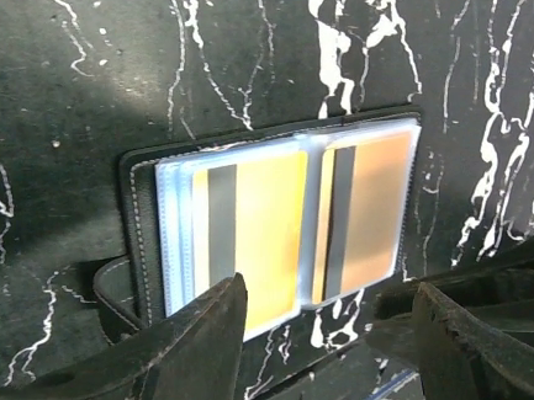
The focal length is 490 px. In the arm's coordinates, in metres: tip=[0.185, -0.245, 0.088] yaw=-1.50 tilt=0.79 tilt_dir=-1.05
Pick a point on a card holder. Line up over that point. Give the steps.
Card holder: at (184, 168)
Going straight down, the gripper lands at: (222, 209)
Offset right in the image: about -0.012 m
Offset up in the image: about 0.021 m
Image right, in the arm's axes = (cos(yaw), sin(yaw)) = (cos(-1.50), sin(-1.50)) = (0.071, -0.997)
Image up, in the arm's axes = (-sin(yaw), cos(yaw)) = (0.997, 0.071)
Move = offset right * image right + offset up * image up = -0.012 * (0.071, -0.997) + 0.021 * (0.997, 0.071) = (0.020, 0.013) m
Goal = tip + move = (0.185, -0.245) + (0.020, 0.013) = (0.205, -0.232) m
Distance to move = sqrt(0.020^2 + 0.013^2) = 0.024 m
Already lined up (within 0.02 m)? 0.024 >= 0.02, so no
